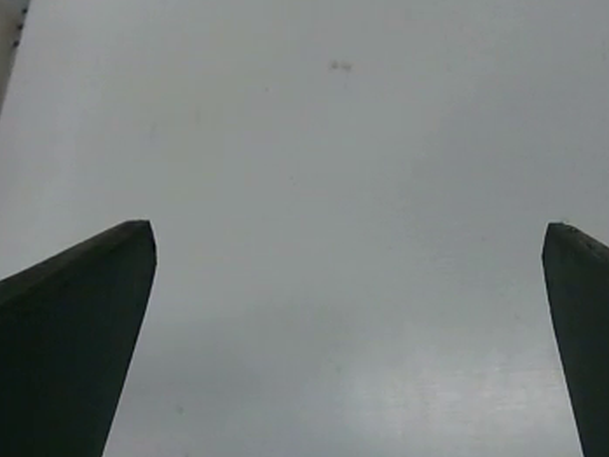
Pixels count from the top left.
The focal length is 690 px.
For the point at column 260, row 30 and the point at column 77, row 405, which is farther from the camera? point at column 260, row 30
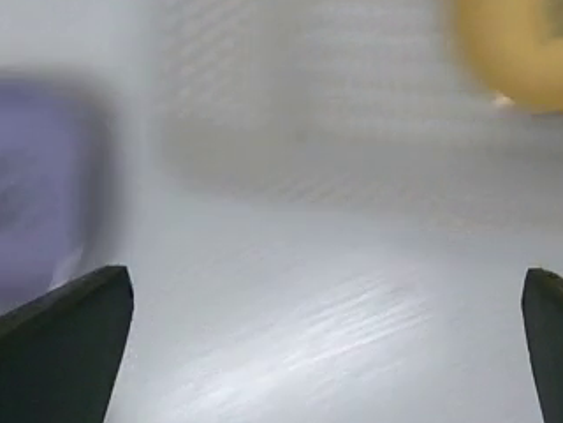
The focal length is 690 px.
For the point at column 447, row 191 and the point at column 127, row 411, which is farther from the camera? point at column 127, row 411
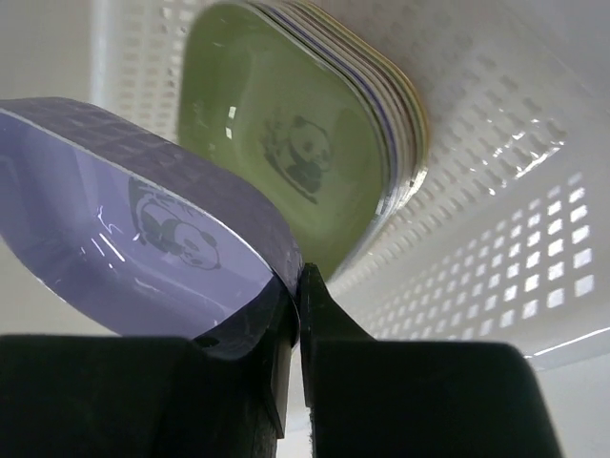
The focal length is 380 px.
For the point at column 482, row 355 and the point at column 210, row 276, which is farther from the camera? point at column 210, row 276
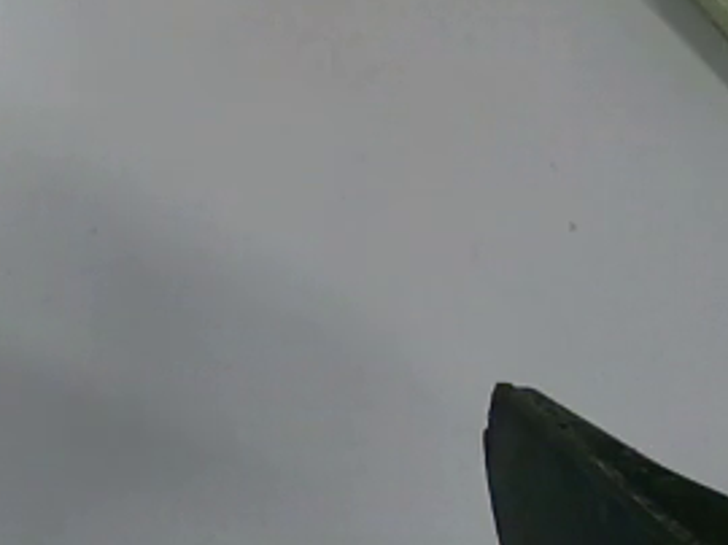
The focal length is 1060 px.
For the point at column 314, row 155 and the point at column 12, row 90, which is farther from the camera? point at column 314, row 155
